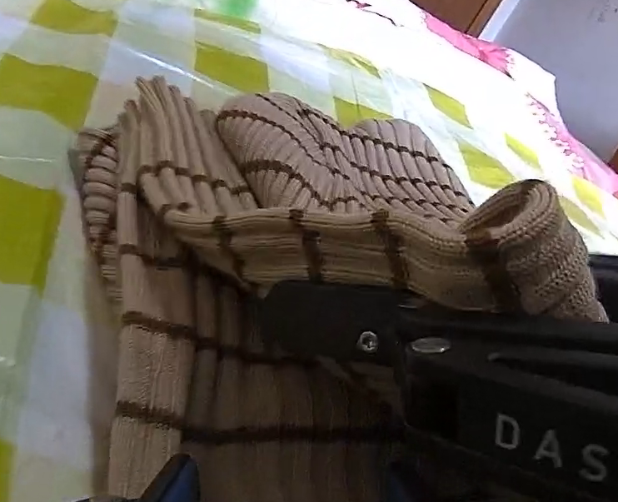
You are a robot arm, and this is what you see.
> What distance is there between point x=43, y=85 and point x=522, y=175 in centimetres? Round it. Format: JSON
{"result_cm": 41}
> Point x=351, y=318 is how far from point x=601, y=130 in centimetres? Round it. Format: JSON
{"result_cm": 242}
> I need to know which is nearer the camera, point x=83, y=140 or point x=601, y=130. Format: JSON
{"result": "point x=83, y=140"}
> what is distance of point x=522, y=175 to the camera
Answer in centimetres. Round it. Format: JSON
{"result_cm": 54}
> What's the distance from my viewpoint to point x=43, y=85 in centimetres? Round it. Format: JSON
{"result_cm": 28}
